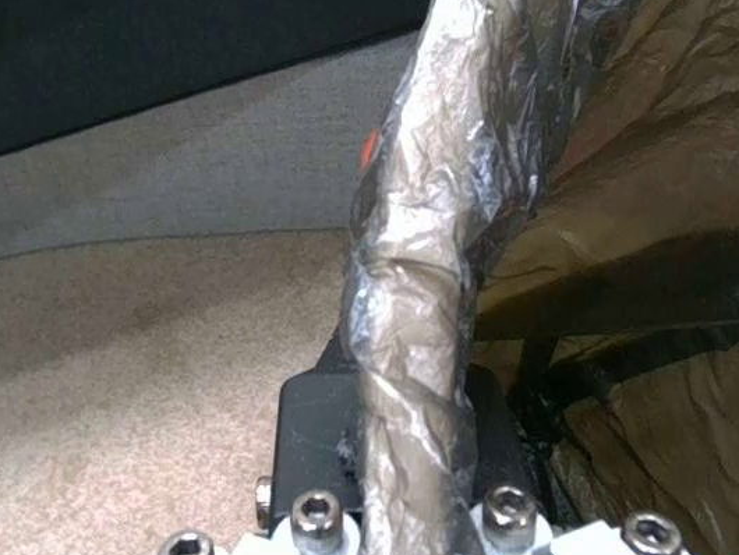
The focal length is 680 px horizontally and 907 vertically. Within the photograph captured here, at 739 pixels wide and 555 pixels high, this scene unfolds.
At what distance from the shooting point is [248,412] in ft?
2.22

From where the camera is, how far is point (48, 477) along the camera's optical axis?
2.124 ft

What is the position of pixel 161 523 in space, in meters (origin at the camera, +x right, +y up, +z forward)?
(-0.194, -0.172, 0.618)

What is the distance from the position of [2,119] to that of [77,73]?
0.227 feet

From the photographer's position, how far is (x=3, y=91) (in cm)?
52.5

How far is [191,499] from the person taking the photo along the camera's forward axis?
2.067ft

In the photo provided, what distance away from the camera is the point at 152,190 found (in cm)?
73.9

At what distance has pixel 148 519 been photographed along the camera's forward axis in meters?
0.62

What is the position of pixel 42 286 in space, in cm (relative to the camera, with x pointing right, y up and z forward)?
(-38.0, -0.8, 76.9)

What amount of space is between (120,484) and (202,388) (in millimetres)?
107

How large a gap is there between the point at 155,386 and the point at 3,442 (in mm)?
158

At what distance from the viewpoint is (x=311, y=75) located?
0.63 metres

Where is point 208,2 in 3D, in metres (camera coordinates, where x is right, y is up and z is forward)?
(-0.128, 0.164, 0.539)

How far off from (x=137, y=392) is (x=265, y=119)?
0.25 m

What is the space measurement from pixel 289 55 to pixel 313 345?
0.753ft

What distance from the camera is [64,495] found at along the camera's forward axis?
2.087ft

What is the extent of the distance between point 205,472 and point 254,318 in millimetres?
143

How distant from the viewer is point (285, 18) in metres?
0.57
